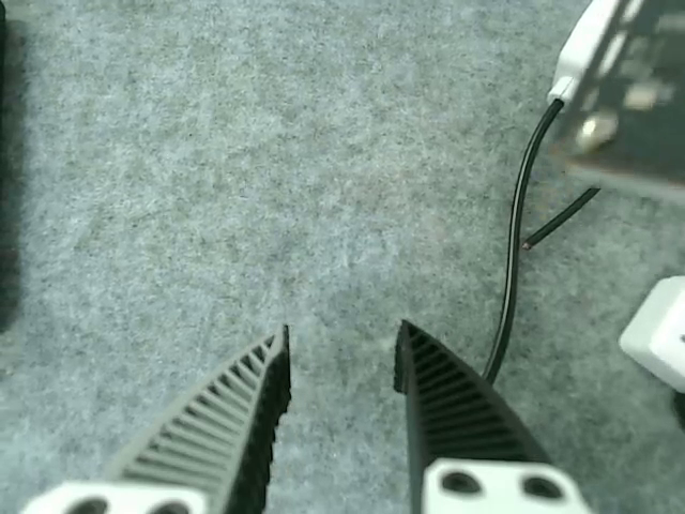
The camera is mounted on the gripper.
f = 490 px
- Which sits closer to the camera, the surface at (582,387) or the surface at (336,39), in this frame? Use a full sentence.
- When the surface at (582,387) and the surface at (336,39) are compared by distance to the camera, the closer is the surface at (582,387).
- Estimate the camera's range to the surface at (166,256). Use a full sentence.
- The surface at (166,256) is at a depth of 16.1 centimetres.
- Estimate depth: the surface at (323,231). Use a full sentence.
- From where the picture was taken, the surface at (323,231) is about 16.0 centimetres away.
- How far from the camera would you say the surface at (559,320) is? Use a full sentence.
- The distance from the camera to the surface at (559,320) is 15.1 centimetres.
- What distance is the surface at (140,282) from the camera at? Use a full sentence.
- In camera coordinates, the surface at (140,282) has a depth of 16.0 centimetres.
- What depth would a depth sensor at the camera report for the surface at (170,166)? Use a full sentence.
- The distance from the camera to the surface at (170,166) is 16.9 centimetres.
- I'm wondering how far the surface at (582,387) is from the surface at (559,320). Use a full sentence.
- Between the surface at (559,320) and the surface at (582,387), the distance is 2.0 centimetres.
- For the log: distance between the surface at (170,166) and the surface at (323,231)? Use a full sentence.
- The Euclidean distance from the surface at (170,166) to the surface at (323,231) measures 5.8 centimetres.
